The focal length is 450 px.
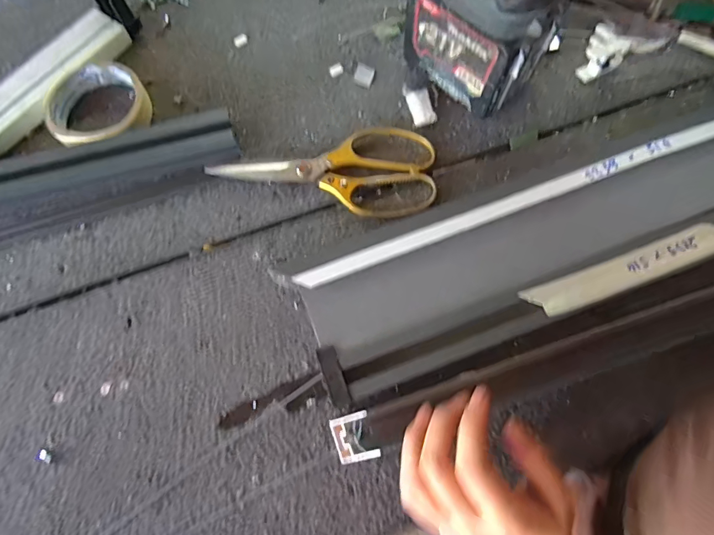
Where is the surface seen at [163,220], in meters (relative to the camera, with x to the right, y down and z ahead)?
(-0.167, -0.041, 0.386)

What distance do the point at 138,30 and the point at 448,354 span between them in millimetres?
440

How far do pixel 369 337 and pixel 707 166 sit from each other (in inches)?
12.68

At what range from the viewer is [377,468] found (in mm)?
327

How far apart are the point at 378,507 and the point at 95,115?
1.396ft

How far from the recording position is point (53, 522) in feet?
1.04

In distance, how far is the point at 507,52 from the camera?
338 millimetres

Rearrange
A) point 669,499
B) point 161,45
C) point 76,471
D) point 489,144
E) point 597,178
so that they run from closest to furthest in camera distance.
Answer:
point 669,499
point 76,471
point 597,178
point 489,144
point 161,45

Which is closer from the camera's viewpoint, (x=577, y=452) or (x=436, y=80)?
(x=577, y=452)

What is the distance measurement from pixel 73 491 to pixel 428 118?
0.41m

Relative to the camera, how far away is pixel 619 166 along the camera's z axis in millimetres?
367

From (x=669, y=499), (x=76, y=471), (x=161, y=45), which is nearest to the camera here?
(x=669, y=499)

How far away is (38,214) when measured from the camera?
0.39 meters

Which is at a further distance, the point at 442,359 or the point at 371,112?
the point at 371,112

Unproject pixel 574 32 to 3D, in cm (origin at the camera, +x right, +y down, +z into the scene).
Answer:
(21.9, -23.6, 44.8)

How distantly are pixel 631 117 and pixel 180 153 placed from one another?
413mm

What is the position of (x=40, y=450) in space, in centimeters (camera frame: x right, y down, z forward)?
(-23.4, 13.5, 32.9)

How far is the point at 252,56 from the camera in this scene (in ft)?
1.46

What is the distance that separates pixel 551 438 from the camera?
336 millimetres

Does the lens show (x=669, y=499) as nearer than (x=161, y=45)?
Yes

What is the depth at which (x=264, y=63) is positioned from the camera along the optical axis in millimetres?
438

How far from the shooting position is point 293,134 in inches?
16.23

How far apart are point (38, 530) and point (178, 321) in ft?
0.56
